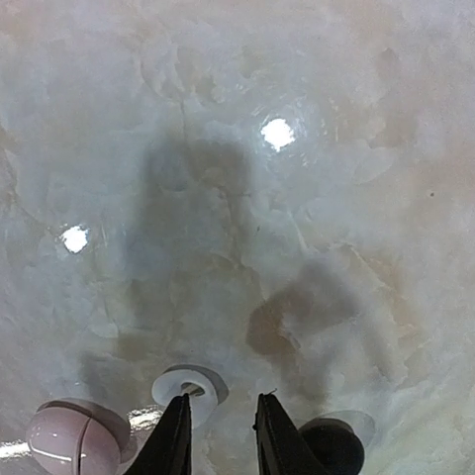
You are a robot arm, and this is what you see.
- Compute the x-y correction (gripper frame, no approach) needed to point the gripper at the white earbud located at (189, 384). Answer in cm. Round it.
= left 1 / down 3
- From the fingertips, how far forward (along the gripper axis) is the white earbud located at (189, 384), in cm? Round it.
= 3
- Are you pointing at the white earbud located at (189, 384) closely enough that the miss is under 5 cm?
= yep
